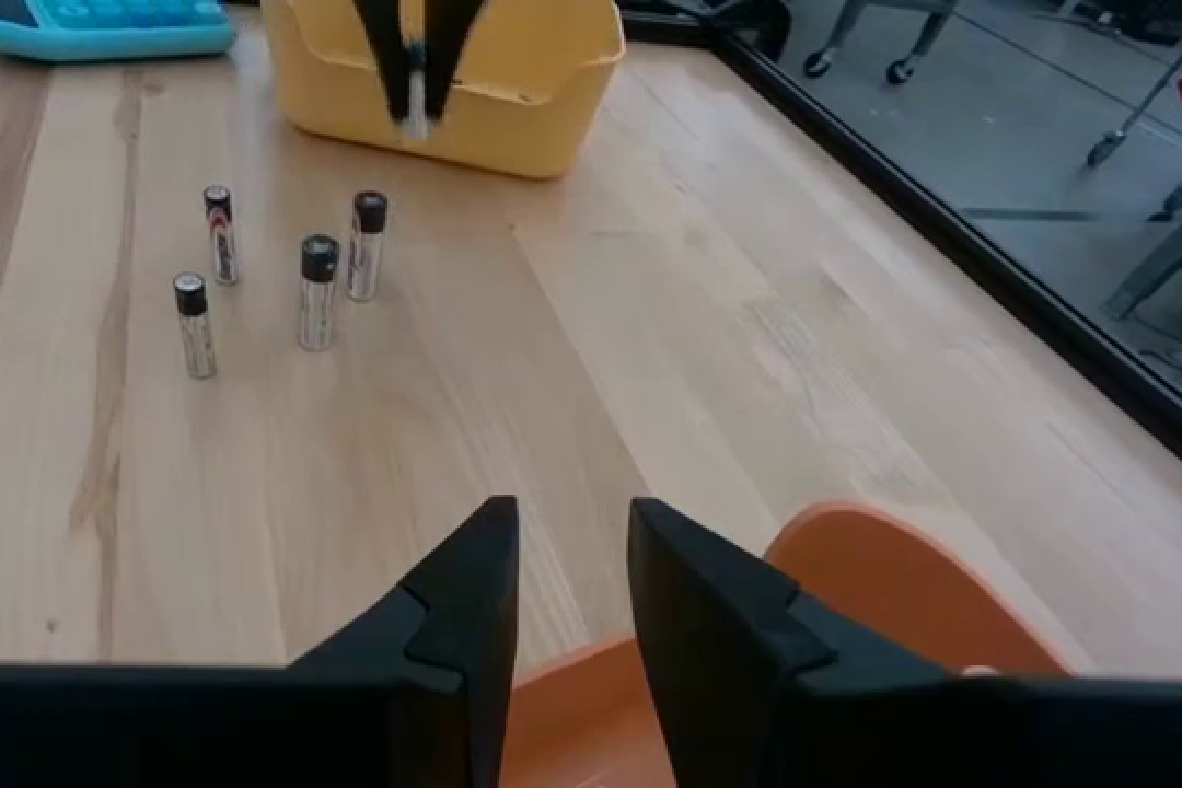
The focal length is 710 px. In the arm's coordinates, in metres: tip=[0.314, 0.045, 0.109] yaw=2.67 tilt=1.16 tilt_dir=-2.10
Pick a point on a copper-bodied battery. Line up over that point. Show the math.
Copper-bodied battery: at (215, 195)
Where the gripper would land: (496, 776)
Gap right in the image ≈ -0.121 m
Gap up in the image ≈ 0.189 m
Image right, in the arm's axes = (cos(yaw), sin(yaw)) = (cos(2.67), sin(2.67)) = (-0.891, 0.454)
Image up, in the arm's axes = (-sin(yaw), cos(yaw)) = (-0.454, -0.891)
Move = gap right · image right + gap up · image up = -0.121 · (-0.891, 0.454) + 0.189 · (-0.454, -0.891) = (0.022, -0.223) m
New position = tip + move = (0.314, 0.045) + (0.022, -0.223) = (0.336, -0.178) m
Distance to move = √(0.022² + (-0.223)²) = 0.224 m
Lined up to begin with (within 0.02 m)? 0.224 ≥ 0.02, so no
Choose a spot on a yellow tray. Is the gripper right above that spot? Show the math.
Yellow tray: at (546, 47)
Where the gripper would land: (496, 776)
Gap right in the image ≈ 0.019 m
Gap up in the image ≈ 0.435 m
Image right, in the arm's axes = (cos(yaw), sin(yaw)) = (cos(2.67), sin(2.67)) = (-0.891, 0.454)
Image up, in the arm's axes = (-sin(yaw), cos(yaw)) = (-0.454, -0.891)
Move = gap right · image right + gap up · image up = 0.019 · (-0.891, 0.454) + 0.435 · (-0.454, -0.891) = (-0.214, -0.379) m
New position = tip + move = (0.314, 0.045) + (-0.214, -0.379) = (0.100, -0.334) m
Distance to move = √((-0.214)² + (-0.379)²) = 0.435 m
Lined up (within 0.02 m)? 0.435 ≥ 0.02, so no
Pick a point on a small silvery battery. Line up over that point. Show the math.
Small silvery battery: at (371, 204)
Where the gripper would land: (496, 776)
Gap right in the image ≈ -0.061 m
Gap up in the image ≈ 0.194 m
Image right, in the arm's axes = (cos(yaw), sin(yaw)) = (cos(2.67), sin(2.67)) = (-0.891, 0.454)
Image up, in the arm's axes = (-sin(yaw), cos(yaw)) = (-0.454, -0.891)
Move = gap right · image right + gap up · image up = -0.061 · (-0.891, 0.454) + 0.194 · (-0.454, -0.891) = (-0.034, -0.201) m
New position = tip + move = (0.314, 0.045) + (-0.034, -0.201) = (0.280, -0.156) m
Distance to move = √((-0.034)² + (-0.201)²) = 0.204 m
Lined up to begin with (within 0.02 m)? 0.204 ≥ 0.02, so no
